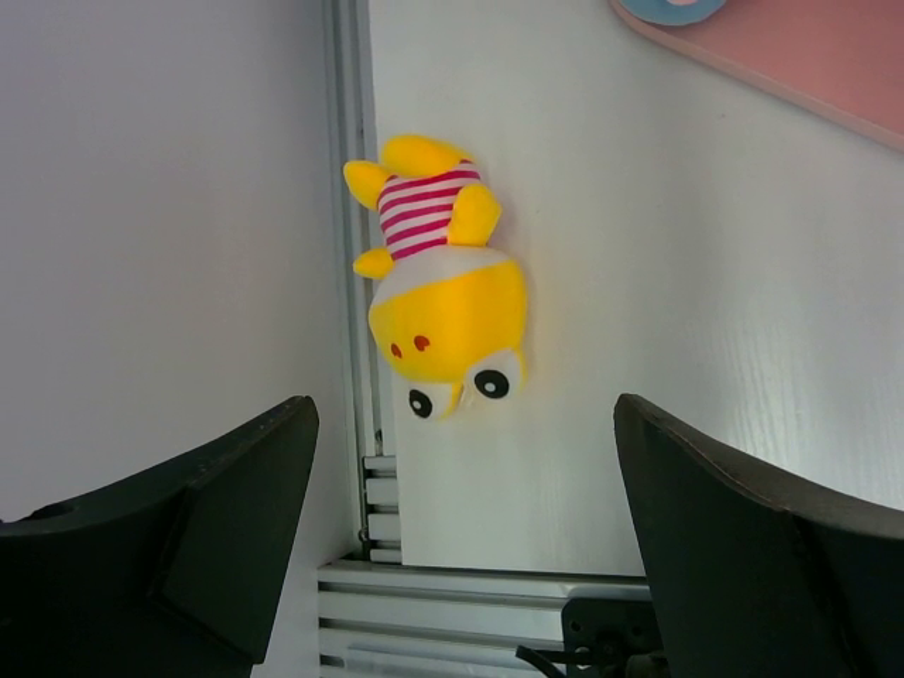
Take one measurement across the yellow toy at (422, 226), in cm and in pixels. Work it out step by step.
True size ~ 17.3 cm
Edge pixels: (394, 137), (474, 388)
Size in the image = sqrt((474 - 394)**2 + (388 - 137)**2) = 263 px
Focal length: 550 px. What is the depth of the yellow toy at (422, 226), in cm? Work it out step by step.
Depth = focal length * true size / size in the image = 550 * 17.3 / 263 = 36.2 cm
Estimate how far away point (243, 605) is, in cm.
10.2
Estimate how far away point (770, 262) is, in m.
0.35
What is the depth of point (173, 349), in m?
0.36
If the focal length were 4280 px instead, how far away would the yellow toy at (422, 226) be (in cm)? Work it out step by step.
Depth = focal length * true size / size in the image = 4280 * 17.3 / 263 = 281.5 cm
